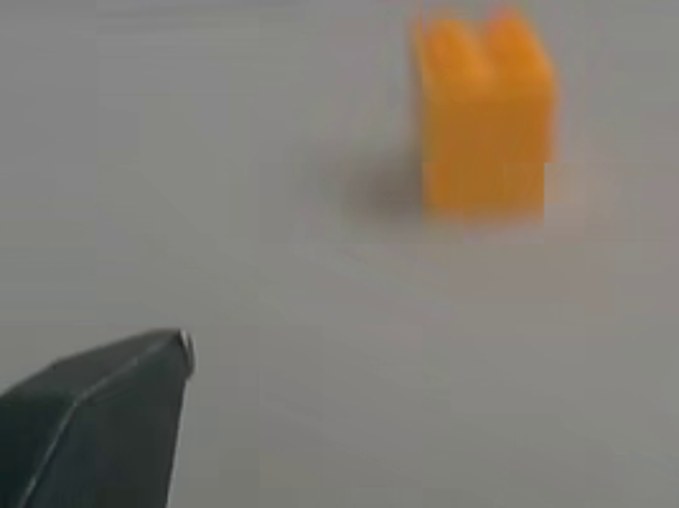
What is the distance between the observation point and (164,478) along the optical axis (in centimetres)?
9.4

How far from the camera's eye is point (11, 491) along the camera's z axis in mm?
66

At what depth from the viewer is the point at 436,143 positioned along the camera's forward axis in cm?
22.8

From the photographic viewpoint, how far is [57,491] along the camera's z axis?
69 millimetres

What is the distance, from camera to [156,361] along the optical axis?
0.092 m

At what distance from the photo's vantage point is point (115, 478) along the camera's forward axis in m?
0.080

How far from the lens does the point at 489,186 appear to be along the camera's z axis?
230 millimetres
